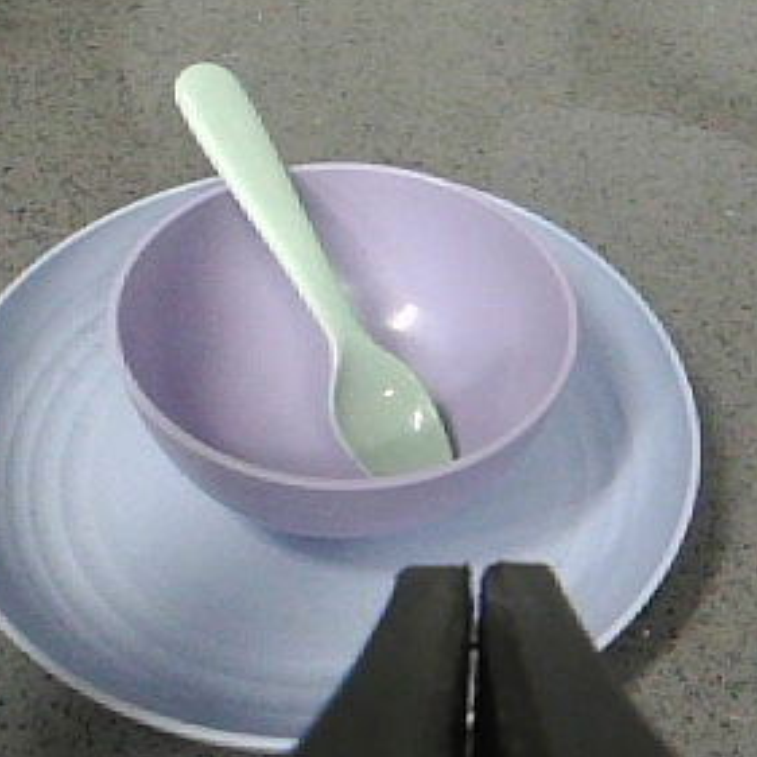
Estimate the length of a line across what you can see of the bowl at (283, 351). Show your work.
Actual size ≈ 12.4 cm
Opposite edges: (119, 351), (575, 351)
Apparent size = 575 - 119 = 456 px
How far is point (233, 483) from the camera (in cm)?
34.0
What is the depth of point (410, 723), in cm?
8.8
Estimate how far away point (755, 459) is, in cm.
42.4
